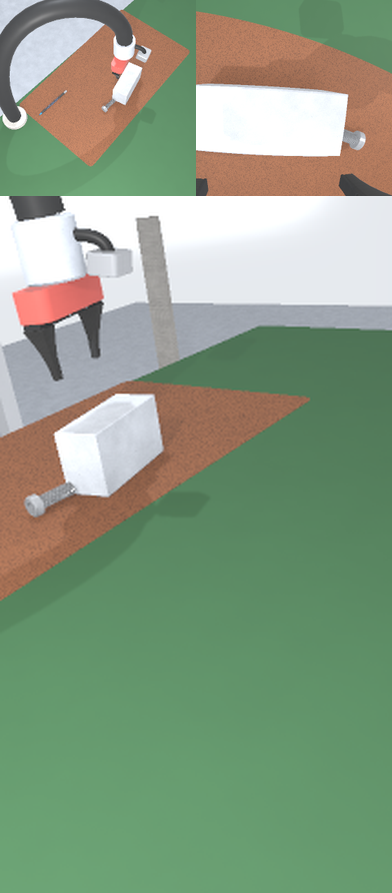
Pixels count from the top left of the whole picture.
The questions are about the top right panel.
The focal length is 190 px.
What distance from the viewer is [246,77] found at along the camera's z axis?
0.223m

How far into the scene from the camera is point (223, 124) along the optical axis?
0.481 feet

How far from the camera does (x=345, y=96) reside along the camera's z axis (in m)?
0.164

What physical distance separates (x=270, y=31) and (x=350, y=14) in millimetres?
114

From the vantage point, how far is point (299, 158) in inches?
9.63

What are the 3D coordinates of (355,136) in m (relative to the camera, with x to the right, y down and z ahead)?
(0.082, 0.049, 0.238)

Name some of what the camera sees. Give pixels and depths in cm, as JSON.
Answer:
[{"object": "bolt", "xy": [354, 139], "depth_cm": 23.6}, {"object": "block", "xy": [265, 120], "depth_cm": 15.3}]

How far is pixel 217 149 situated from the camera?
0.484 ft

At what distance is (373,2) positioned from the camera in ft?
0.811

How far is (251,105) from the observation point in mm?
150

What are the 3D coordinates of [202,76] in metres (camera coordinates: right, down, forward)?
(-0.111, -0.027, 0.212)

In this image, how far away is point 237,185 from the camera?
9.16 inches
